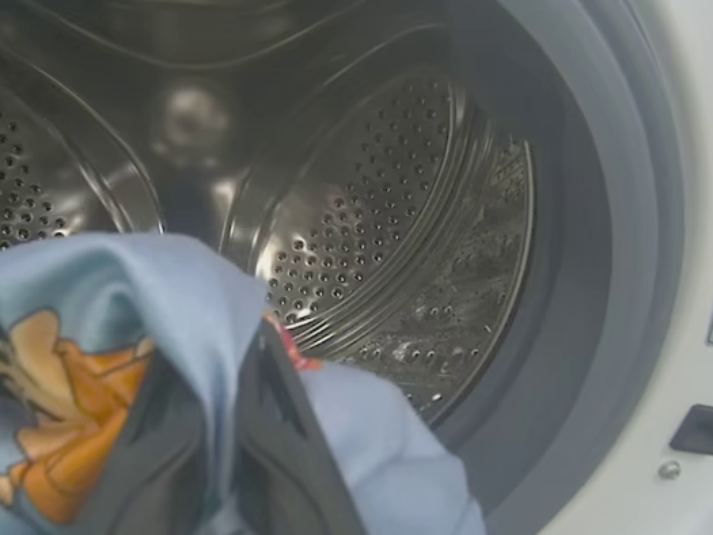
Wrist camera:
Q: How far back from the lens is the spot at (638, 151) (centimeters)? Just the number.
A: 21.5
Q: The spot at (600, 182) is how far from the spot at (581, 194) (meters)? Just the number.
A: 0.013
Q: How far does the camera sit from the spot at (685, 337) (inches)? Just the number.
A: 10.2
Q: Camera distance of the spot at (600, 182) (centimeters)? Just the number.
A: 22.6
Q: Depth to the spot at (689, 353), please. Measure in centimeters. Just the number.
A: 26.3
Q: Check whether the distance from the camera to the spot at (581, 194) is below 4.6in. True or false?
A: false
